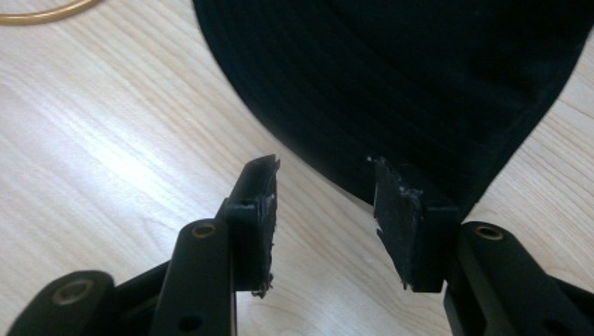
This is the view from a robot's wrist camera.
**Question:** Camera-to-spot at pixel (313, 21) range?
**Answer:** around 0.168 m

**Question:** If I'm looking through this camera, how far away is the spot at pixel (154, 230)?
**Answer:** around 0.171 m

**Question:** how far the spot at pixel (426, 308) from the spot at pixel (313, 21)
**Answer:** around 0.175 m

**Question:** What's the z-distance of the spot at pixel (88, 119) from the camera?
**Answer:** around 0.172 m

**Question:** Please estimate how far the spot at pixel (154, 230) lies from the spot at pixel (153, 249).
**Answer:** around 0.011 m

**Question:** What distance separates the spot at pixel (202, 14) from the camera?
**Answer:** around 0.175 m

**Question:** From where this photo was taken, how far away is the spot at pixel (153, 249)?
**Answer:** around 0.170 m

